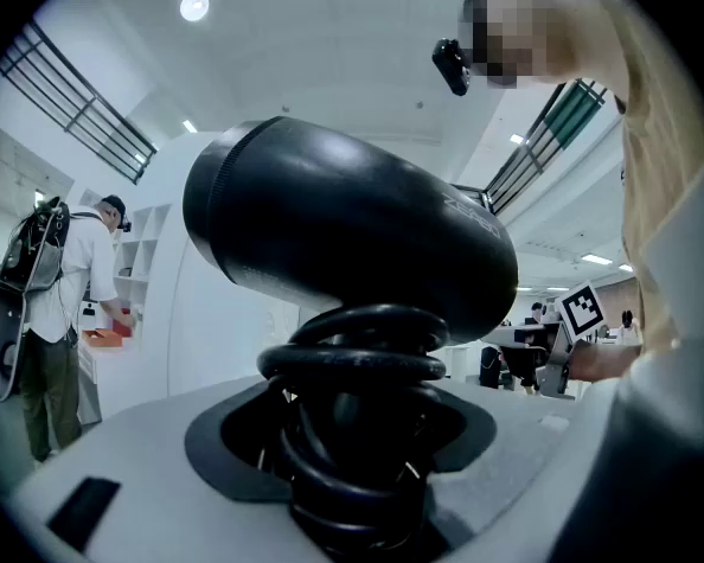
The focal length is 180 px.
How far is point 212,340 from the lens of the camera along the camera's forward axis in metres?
0.992

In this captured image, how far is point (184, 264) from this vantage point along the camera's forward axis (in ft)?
3.700

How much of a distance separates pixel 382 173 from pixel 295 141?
39 mm

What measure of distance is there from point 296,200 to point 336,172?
0.019 metres

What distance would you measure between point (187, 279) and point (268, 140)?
64.08 inches

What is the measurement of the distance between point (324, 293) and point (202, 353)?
1456 mm

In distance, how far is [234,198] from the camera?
2.30 inches

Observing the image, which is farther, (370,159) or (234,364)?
(234,364)

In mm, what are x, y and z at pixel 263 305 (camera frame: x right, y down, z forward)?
(-542, 147, 1023)

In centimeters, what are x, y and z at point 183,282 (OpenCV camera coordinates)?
(-133.9, 1.3, 109.5)

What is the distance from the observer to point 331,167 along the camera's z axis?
62 mm

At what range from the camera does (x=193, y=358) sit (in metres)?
0.968

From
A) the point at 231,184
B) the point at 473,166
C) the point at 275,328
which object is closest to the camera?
the point at 231,184

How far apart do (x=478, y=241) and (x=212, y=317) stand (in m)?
1.415

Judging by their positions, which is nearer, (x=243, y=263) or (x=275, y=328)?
(x=243, y=263)

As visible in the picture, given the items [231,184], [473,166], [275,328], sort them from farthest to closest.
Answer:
[473,166], [275,328], [231,184]

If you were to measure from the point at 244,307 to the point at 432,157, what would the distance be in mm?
4847

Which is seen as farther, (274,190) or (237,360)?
(237,360)

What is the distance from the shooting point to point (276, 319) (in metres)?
0.941

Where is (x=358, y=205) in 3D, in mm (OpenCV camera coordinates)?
(3, -29, 64)

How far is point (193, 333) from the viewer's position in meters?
1.007

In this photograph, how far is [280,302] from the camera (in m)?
0.974

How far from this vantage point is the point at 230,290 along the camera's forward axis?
3.468 ft
